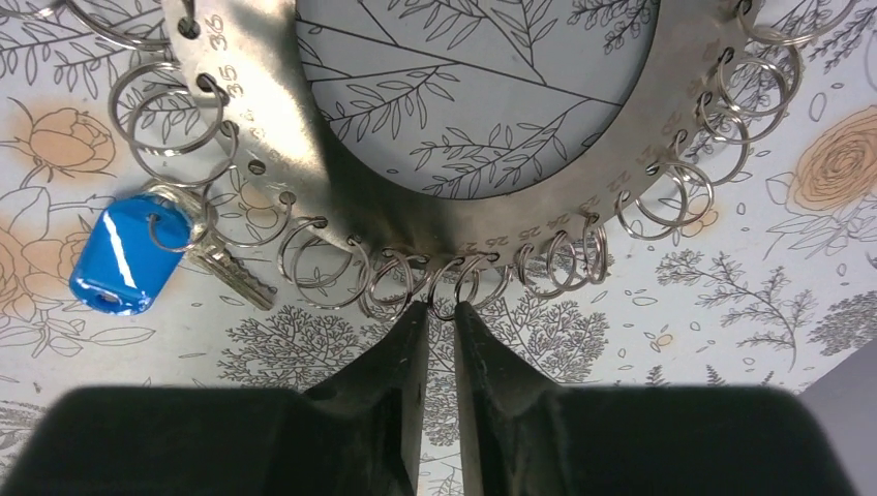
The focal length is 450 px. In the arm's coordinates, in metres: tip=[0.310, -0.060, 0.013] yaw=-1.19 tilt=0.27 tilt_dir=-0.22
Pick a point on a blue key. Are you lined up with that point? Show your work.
Blue key: at (123, 269)
Where the gripper would land: (436, 289)
Offset right in the picture ≈ -0.090 m
Offset up in the picture ≈ 0.026 m
Picture right, in the arm's axes = (cos(yaw), sin(yaw)) = (cos(-1.19), sin(-1.19)) = (0.372, -0.928)
Picture up, in the arm's axes = (-sin(yaw), cos(yaw)) = (0.928, 0.372)
Move = offset right × picture right + offset up × picture up = -0.090 × (0.372, -0.928) + 0.026 × (0.928, 0.372) = (-0.009, 0.093) m
Target = tip + move = (0.310, -0.060) + (-0.009, 0.093) = (0.301, 0.033) m
Distance to move = √((-0.009)² + 0.093²) = 0.093 m
Lined up (within 0.02 m)? 0.093 ≥ 0.02, so no
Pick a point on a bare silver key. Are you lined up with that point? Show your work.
Bare silver key: at (208, 255)
Where the gripper would land: (436, 289)
Offset right in the picture ≈ -0.069 m
Offset up in the picture ≈ 0.023 m
Picture right, in the arm's axes = (cos(yaw), sin(yaw)) = (cos(-1.19), sin(-1.19)) = (0.372, -0.928)
Picture up, in the arm's axes = (-sin(yaw), cos(yaw)) = (0.928, 0.372)
Move = offset right × picture right + offset up × picture up = -0.069 × (0.372, -0.928) + 0.023 × (0.928, 0.372) = (-0.004, 0.073) m
Target = tip + move = (0.310, -0.060) + (-0.004, 0.073) = (0.306, 0.013) m
Distance to move = √((-0.004)² + 0.073²) = 0.073 m
Lined up (within 0.02 m)? 0.073 ≥ 0.02, so no
